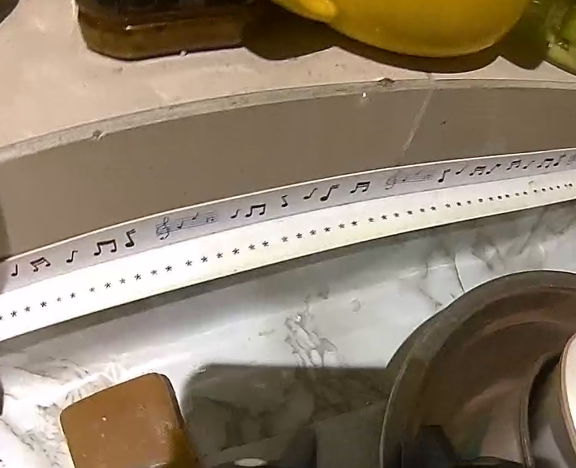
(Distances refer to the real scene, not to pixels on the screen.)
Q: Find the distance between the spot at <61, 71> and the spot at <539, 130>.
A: 8.1 inches
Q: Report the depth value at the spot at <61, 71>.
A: 6.1 inches
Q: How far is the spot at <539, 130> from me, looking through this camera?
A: 8.7 inches
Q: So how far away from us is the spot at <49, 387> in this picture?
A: 8.3 inches
